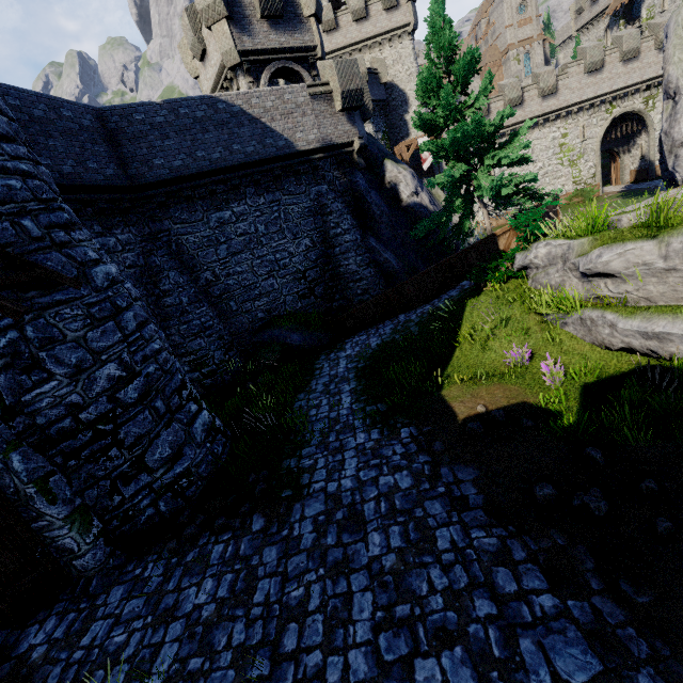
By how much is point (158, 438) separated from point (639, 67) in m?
45.1

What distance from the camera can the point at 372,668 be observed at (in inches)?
147

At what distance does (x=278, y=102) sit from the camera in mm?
14531

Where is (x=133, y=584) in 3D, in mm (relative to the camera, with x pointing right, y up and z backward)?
(-3566, -4171, -5867)

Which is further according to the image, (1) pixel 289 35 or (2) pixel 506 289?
(1) pixel 289 35

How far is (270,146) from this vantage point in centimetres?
1463

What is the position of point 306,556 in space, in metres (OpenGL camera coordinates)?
(-0.54, -3.33, -5.28)

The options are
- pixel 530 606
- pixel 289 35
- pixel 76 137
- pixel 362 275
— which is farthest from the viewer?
pixel 289 35

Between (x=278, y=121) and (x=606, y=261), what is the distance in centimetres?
1360

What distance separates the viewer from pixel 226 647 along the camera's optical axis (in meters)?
4.47

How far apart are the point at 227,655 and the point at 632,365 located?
338 inches

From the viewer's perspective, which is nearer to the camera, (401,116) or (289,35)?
(289,35)

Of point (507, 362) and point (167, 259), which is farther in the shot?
point (167, 259)

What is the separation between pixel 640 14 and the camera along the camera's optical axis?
137 feet

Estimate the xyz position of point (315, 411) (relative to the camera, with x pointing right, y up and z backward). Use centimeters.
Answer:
(-73, -196, -958)

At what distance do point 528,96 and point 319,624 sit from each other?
130 ft

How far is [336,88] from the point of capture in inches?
603

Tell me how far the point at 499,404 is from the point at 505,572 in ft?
12.4

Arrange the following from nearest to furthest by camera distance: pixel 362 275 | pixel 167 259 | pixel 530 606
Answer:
pixel 530 606, pixel 167 259, pixel 362 275

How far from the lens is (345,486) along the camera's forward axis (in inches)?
251

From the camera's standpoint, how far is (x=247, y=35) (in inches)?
682

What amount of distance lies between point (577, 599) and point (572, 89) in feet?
132

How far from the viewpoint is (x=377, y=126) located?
33.2m
